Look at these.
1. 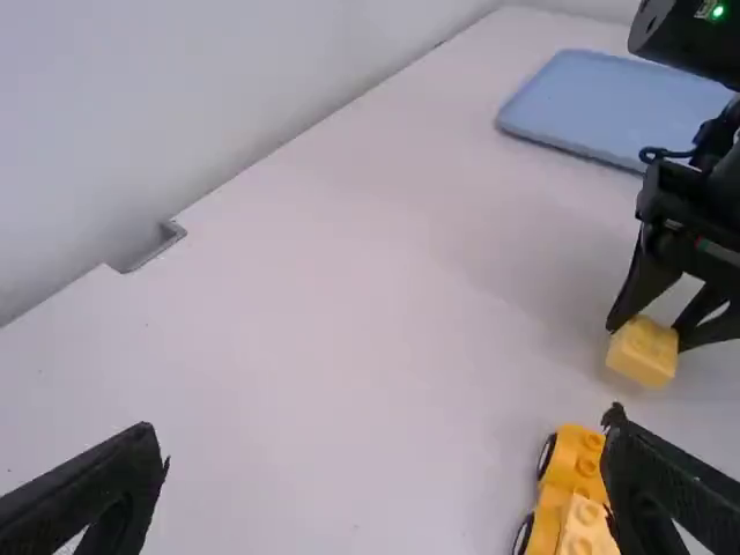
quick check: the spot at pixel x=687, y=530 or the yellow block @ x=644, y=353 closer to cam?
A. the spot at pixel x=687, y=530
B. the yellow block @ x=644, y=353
A.
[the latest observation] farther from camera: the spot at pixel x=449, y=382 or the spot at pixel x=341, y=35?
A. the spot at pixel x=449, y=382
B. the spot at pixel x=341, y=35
B.
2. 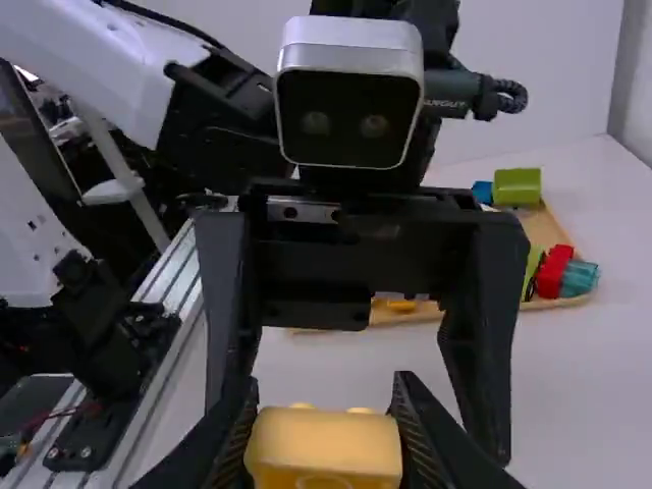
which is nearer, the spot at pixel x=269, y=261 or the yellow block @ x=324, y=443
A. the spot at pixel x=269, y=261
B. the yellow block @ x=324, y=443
B.
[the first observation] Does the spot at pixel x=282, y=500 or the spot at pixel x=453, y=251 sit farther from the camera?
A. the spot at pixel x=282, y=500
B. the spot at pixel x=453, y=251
B.
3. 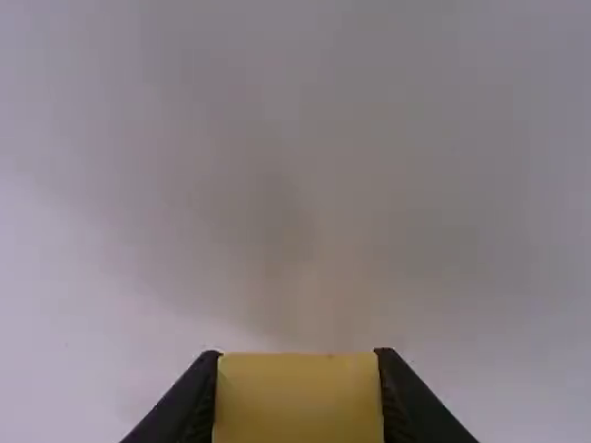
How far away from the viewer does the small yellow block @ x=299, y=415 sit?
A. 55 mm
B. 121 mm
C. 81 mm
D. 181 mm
C.
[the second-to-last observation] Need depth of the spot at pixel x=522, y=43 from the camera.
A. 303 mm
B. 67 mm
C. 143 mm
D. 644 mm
D.
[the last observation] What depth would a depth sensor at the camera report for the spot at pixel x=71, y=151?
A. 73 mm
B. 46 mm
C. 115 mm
C.
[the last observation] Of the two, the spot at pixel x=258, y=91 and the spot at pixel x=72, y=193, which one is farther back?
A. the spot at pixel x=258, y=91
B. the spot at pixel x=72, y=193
B.
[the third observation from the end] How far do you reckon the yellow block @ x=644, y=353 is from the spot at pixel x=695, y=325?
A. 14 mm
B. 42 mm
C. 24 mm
B.
